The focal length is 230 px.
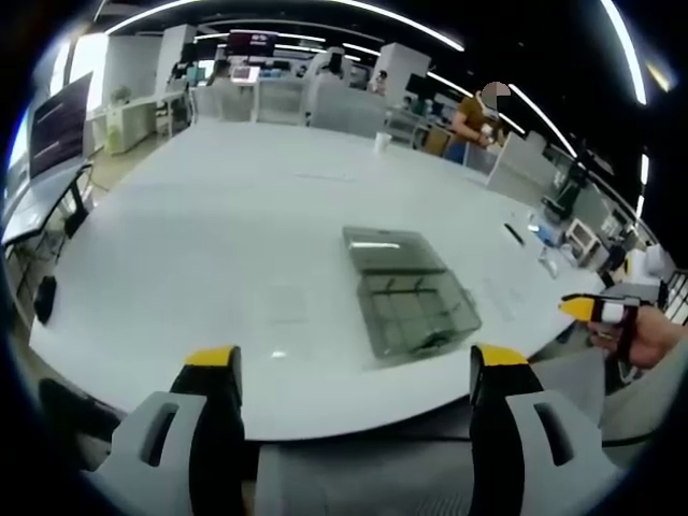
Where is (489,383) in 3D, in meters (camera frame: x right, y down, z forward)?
(0.055, 0.054, 0.069)

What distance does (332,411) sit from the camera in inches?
7.94

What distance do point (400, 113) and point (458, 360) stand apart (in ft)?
9.812

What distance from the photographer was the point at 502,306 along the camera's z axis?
0.394m

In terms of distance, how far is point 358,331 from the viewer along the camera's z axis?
0.288 metres

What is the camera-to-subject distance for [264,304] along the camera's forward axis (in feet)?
0.918

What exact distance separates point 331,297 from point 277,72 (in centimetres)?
564.4

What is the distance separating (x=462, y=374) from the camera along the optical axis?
0.266m

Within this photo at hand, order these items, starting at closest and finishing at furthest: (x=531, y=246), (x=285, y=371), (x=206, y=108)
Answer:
(x=285, y=371) → (x=531, y=246) → (x=206, y=108)

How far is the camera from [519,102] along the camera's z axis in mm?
3266

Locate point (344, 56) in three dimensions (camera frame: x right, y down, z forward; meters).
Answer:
(-0.089, -1.853, 1.601)

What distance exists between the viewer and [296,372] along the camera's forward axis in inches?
8.88

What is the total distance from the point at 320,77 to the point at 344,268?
6.947 ft

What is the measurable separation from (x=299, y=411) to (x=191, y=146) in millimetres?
859

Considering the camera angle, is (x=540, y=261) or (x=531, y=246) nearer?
(x=540, y=261)

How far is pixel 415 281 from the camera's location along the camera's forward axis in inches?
14.00

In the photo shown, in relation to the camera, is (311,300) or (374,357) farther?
(311,300)

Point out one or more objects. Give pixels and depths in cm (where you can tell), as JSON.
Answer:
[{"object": "clear tray", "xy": [410, 296]}, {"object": "white table", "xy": [215, 247], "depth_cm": 32.5}]
